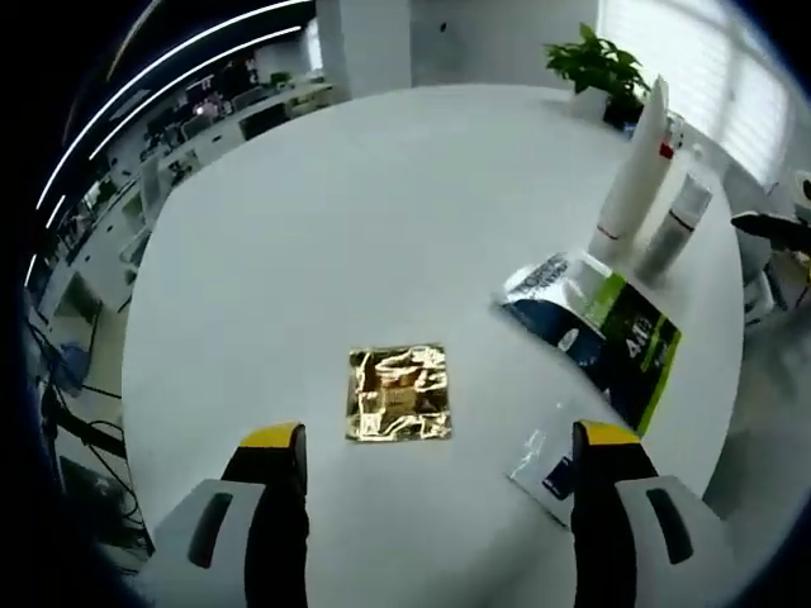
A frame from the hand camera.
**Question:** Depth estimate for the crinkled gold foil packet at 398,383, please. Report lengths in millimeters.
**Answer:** 165 mm

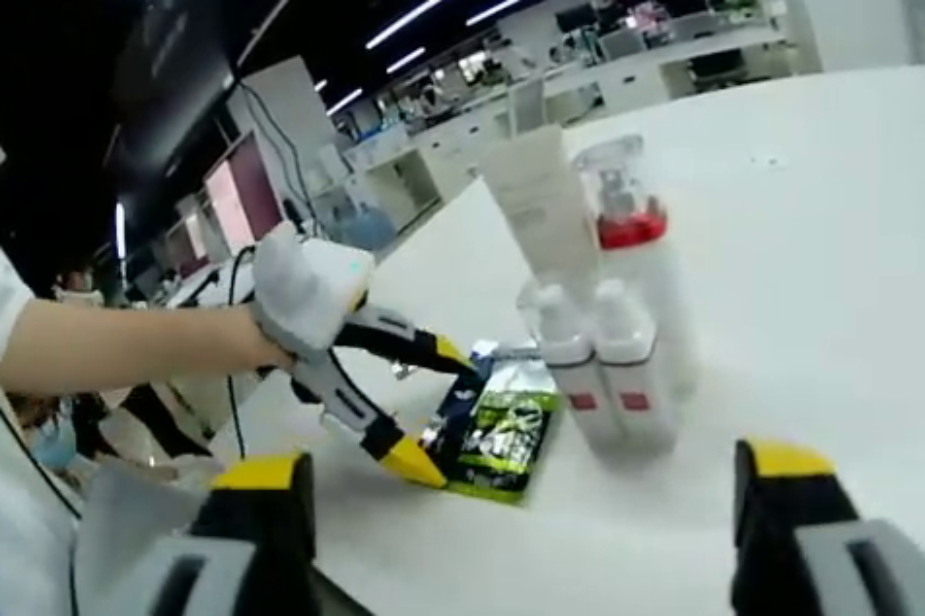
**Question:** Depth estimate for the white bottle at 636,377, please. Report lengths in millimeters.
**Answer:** 192 mm

